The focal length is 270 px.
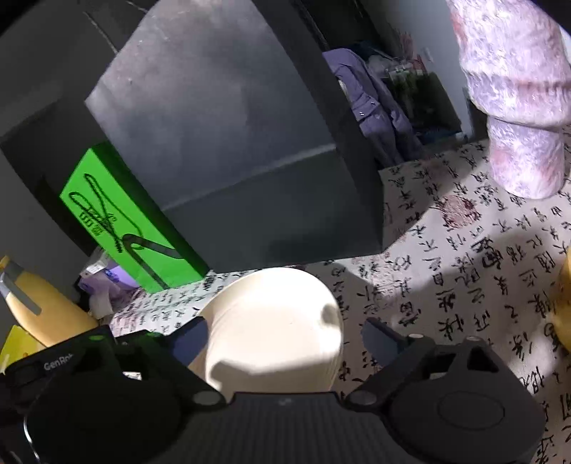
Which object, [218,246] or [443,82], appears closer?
[218,246]

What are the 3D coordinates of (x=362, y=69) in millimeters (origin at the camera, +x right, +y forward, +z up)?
(256, 705, 637)

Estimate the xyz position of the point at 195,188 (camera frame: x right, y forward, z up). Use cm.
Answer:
(-10.4, 28.5, 7.9)

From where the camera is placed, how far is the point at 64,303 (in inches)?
18.45

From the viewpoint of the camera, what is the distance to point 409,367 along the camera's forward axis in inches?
2.69

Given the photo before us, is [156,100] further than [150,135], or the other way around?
[150,135]

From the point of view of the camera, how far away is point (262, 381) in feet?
0.795

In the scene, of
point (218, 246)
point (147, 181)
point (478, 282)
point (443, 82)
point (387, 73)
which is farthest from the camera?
point (387, 73)

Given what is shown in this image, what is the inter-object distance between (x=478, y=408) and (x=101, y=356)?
4.34 inches

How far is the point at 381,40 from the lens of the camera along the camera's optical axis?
1737 millimetres

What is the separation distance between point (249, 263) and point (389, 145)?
2.397 feet

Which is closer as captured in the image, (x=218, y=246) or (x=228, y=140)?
(x=228, y=140)

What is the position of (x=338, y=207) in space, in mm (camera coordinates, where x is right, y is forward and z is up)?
(50, 245, 48)

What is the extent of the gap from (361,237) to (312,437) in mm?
240

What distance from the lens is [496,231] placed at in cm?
20.9

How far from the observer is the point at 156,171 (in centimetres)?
28.3

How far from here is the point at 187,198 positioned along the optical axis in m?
0.302

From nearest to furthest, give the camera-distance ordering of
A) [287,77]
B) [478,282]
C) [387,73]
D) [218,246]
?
[287,77] < [478,282] < [218,246] < [387,73]

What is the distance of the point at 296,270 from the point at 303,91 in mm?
175

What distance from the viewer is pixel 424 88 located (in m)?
1.247

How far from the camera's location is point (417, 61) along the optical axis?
1192 millimetres

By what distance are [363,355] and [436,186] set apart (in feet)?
0.764

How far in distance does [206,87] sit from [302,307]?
0.237m
